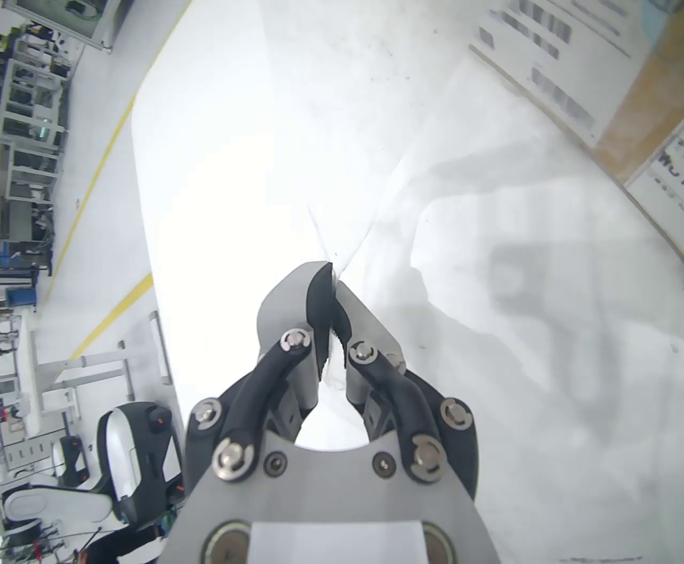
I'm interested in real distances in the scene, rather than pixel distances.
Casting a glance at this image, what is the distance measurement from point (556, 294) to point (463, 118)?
0.325 ft

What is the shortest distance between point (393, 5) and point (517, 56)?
0.089 meters

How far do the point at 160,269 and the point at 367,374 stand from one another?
33.4 cm

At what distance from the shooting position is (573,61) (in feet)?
0.327

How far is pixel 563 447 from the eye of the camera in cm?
11.0

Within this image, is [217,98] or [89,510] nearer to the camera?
[217,98]

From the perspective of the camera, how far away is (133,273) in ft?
5.932

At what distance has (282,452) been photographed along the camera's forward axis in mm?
61

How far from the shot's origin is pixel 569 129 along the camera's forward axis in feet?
0.346

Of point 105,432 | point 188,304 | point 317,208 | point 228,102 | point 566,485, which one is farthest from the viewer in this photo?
point 105,432

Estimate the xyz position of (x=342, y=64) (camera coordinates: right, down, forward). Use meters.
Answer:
(0.007, -0.151, 0.169)

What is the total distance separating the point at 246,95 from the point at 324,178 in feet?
0.420

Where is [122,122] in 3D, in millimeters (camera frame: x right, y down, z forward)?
(-1702, -1306, 1934)

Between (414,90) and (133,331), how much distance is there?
7.633 feet

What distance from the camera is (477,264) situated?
0.422 feet

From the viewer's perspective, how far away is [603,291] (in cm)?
10.2

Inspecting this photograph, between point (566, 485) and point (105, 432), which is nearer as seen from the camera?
point (566, 485)

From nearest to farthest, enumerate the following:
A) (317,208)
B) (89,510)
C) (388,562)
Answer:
(388,562) → (317,208) → (89,510)

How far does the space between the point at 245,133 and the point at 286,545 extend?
266 mm

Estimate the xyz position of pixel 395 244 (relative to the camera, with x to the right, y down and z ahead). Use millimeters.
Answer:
(38, -23, 152)

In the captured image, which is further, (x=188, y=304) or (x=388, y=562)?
(x=188, y=304)

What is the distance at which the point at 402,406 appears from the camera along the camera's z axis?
70 millimetres

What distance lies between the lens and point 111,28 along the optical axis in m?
2.089
